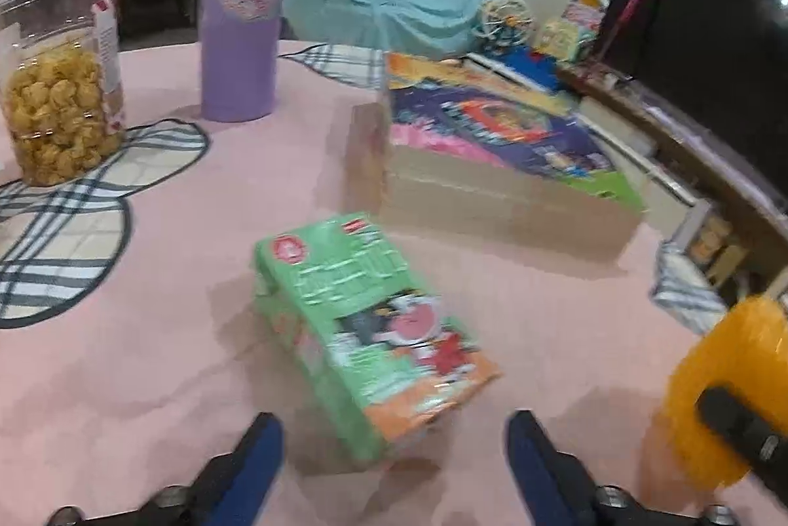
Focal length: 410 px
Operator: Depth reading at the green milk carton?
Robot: About 115 mm.
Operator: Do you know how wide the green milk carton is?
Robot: About 49 mm.
